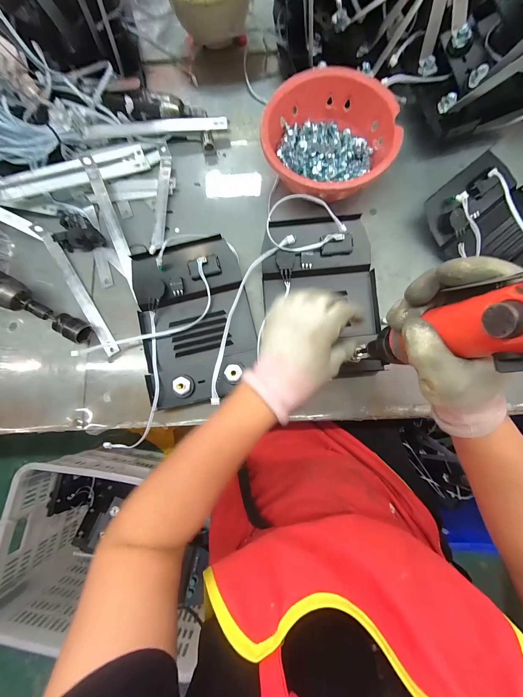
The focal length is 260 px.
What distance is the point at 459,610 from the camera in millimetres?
217

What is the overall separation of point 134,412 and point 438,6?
2.188ft

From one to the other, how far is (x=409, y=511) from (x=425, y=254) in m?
0.363

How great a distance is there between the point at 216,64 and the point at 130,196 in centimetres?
28.5

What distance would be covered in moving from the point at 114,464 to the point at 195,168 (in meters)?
0.948

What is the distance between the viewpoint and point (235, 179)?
0.426 meters

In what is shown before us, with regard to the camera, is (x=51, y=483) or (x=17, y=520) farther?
(x=51, y=483)

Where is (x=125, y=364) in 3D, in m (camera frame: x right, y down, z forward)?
(-0.200, 0.024, 0.387)

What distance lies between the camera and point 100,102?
1.288 feet

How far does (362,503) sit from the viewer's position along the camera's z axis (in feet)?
1.187

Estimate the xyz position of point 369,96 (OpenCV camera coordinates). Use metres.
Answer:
(0.145, -0.339, 0.355)

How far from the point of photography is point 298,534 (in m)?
0.272

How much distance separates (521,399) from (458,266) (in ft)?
1.010

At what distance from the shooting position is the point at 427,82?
369mm

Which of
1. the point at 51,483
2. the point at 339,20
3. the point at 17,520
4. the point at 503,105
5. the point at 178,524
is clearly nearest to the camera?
the point at 178,524

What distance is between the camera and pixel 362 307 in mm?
358

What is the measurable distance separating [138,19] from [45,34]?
0.533ft

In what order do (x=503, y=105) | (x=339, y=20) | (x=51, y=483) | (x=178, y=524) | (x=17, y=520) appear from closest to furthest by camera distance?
(x=178, y=524), (x=503, y=105), (x=339, y=20), (x=17, y=520), (x=51, y=483)

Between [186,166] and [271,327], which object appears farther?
[186,166]

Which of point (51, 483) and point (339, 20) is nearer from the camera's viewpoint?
point (339, 20)

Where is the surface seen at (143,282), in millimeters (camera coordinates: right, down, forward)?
(-159, -89, 356)

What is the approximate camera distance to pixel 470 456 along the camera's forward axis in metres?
0.244

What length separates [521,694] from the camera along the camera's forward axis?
170 millimetres
